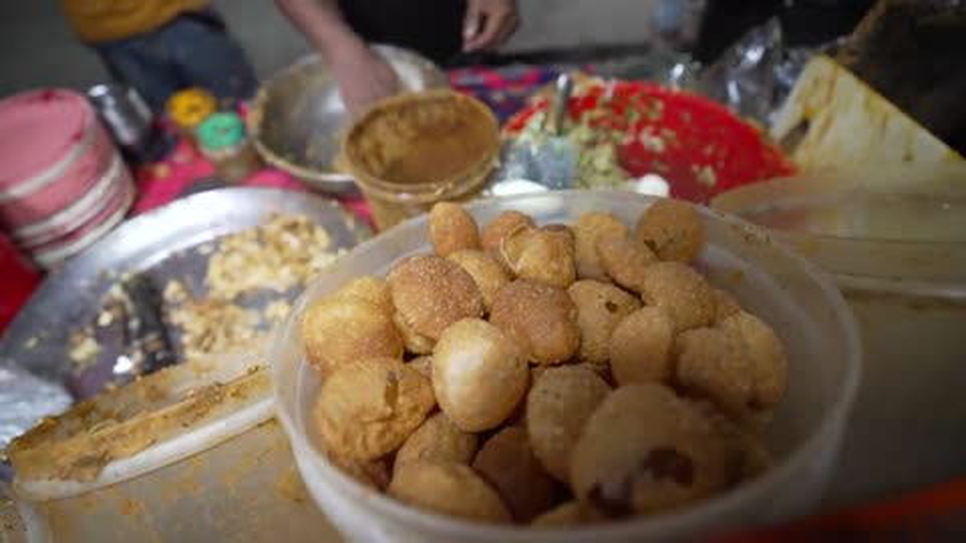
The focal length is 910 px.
Can you measure the stainless steel plate at column 320, row 115 to the red plastic tray at column 673, row 137? (in cm) Return JSON. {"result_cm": 42.0}
